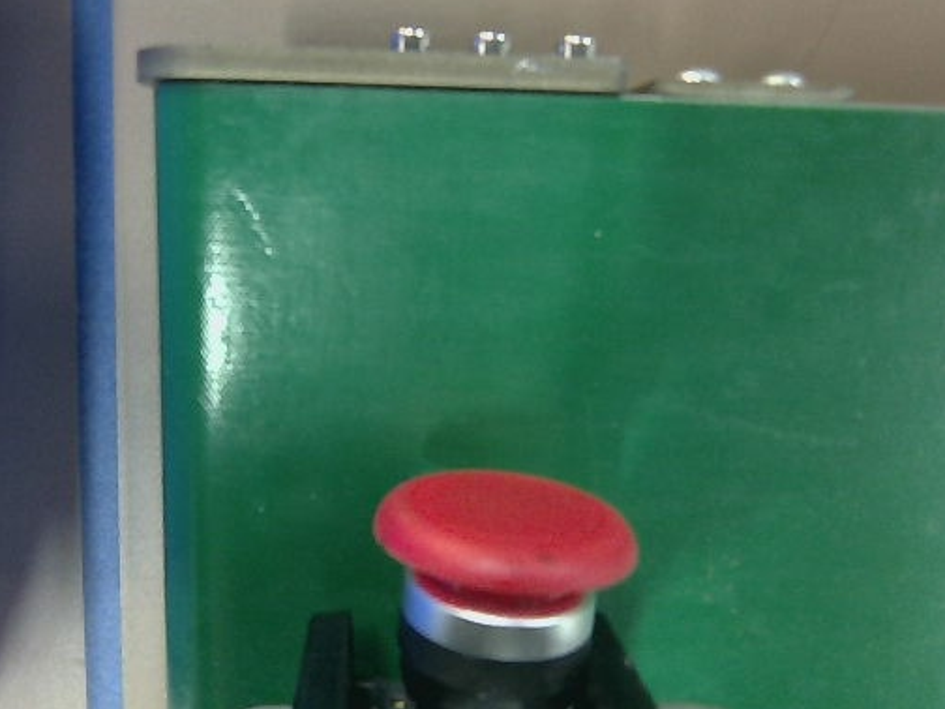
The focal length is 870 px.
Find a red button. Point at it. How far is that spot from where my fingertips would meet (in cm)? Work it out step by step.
Where the fingertips would meet: pixel (456, 667), depth ≈ 16.0 cm
Red button: pixel (499, 541), depth ≈ 13.1 cm
Ahead = object depth - fingertip depth = 13.1 - 16.0 = -2.9 cm
Right of the fingertips ≈ 0.4 cm
Down from the fingertips ≈ -3.0 cm
Straight-line distance = √(ahead² + right² + down²) = √((-2.9)² + 0.4² + (-3.0)²) = 4.2 cm
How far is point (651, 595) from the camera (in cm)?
16.6
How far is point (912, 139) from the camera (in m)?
0.149
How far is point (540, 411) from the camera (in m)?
0.159
